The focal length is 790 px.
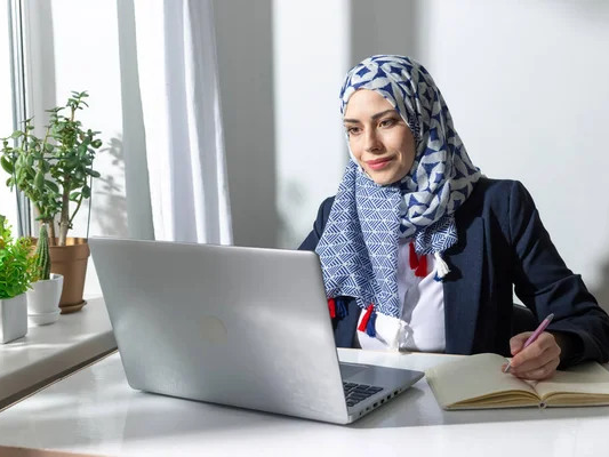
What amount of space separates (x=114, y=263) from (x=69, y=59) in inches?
44.5

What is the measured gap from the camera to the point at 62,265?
1.79 m

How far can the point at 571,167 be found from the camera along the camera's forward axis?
2.16 m

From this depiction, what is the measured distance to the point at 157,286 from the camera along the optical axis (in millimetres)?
1091

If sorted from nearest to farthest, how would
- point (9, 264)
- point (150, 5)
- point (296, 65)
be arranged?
point (9, 264) < point (150, 5) < point (296, 65)

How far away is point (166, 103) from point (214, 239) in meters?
0.39

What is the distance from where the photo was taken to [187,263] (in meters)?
1.05

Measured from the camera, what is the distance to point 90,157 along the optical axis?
73.9 inches

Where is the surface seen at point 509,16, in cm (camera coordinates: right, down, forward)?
(57, -59, 217)

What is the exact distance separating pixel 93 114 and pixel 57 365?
82 cm

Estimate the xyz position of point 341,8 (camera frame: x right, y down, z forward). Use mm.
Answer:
(107, -645, 2304)

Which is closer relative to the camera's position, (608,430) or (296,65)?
(608,430)

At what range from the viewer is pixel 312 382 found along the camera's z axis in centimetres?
102

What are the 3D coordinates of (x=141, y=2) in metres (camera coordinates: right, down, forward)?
(-0.42, -0.58, 2.02)

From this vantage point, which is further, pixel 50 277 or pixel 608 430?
pixel 50 277

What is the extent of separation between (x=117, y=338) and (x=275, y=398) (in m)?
0.29

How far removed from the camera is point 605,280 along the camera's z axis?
2.17m

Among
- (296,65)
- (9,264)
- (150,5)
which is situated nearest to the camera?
(9,264)

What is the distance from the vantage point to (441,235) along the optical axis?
1676 mm

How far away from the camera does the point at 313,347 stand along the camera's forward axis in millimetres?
998

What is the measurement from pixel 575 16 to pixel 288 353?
1527mm

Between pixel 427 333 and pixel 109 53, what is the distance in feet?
3.64

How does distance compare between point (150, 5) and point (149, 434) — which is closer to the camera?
point (149, 434)
